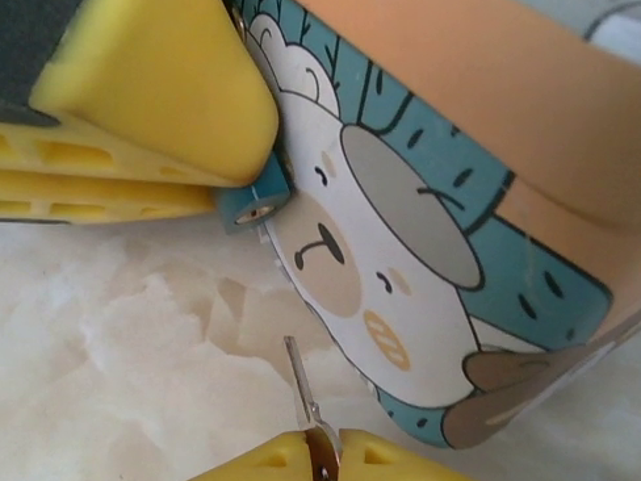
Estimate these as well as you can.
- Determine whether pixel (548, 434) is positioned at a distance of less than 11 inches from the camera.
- Yep
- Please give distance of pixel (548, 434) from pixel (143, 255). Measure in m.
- ~0.126 metres
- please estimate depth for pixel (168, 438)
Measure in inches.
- ~5.1 inches
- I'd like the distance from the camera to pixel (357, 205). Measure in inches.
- ~3.2 inches
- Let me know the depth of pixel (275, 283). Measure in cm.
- ~15.5 centimetres
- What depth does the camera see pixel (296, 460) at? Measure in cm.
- ~7.8 centimetres
